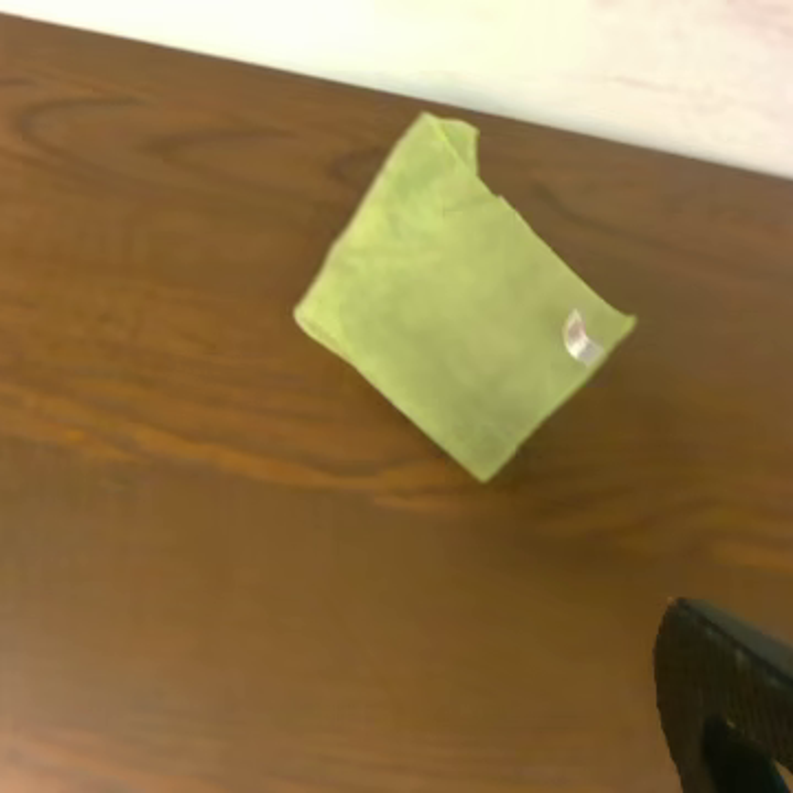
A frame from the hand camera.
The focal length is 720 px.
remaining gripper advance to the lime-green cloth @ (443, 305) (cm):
40.9
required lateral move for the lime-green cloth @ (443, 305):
right
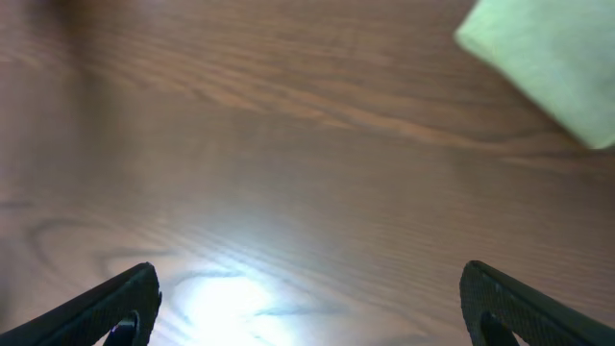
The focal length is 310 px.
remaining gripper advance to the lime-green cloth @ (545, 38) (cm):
24.4
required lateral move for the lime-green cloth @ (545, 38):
right
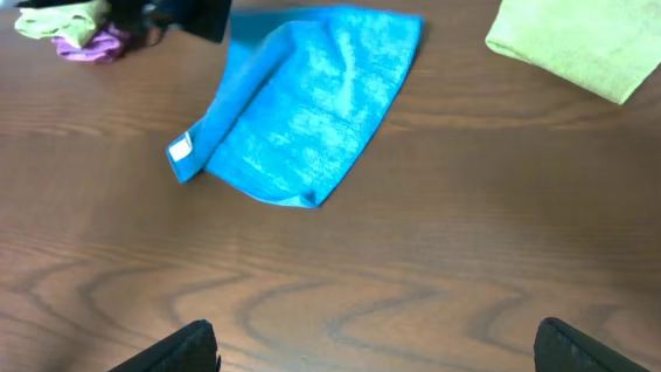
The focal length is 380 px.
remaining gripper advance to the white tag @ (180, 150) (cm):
37.4
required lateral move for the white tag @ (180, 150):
left
